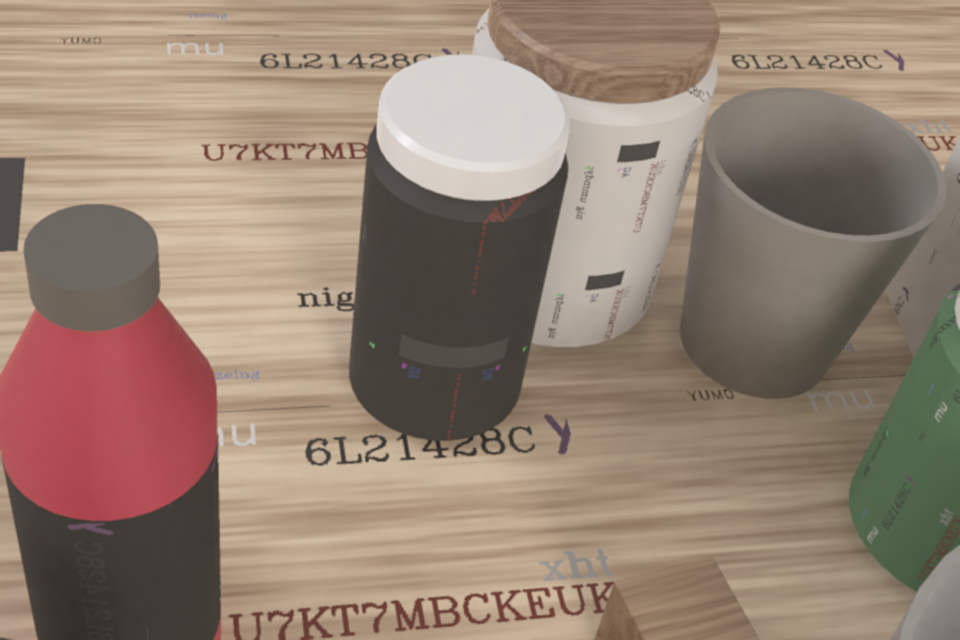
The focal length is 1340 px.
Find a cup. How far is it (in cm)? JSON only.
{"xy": [785, 272], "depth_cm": 47.9}
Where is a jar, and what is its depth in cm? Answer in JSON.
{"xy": [616, 143], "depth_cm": 46.5}
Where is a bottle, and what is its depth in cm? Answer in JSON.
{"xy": [110, 440], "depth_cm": 32.3}
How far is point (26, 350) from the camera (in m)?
0.322
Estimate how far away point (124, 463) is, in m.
0.326
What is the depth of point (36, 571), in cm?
36.4
